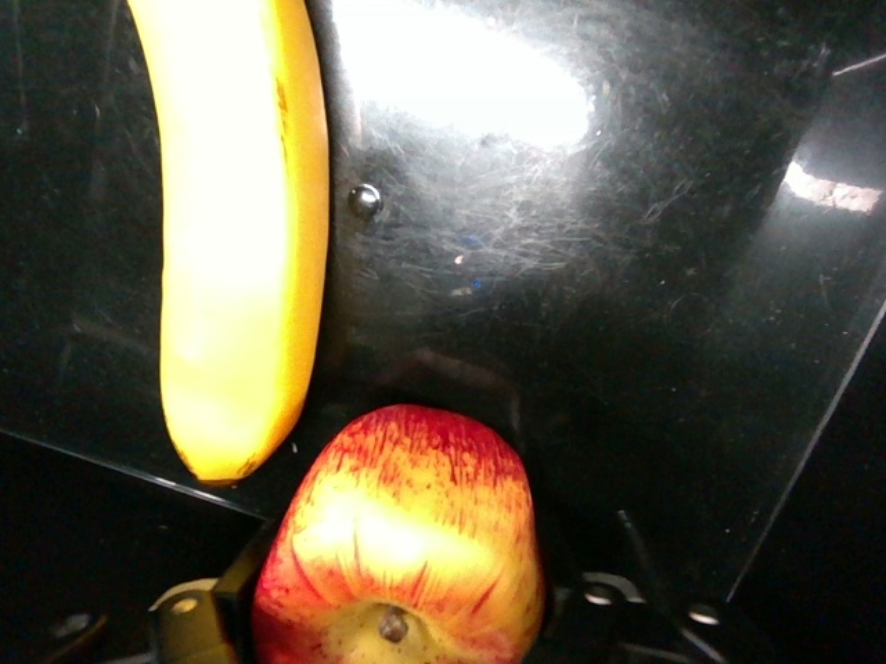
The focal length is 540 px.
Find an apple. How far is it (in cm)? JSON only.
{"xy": [404, 560], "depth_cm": 10.5}
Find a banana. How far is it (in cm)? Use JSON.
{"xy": [231, 62], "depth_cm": 11.3}
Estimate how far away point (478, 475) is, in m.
0.122
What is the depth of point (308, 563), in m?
0.107
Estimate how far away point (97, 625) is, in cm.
10.2
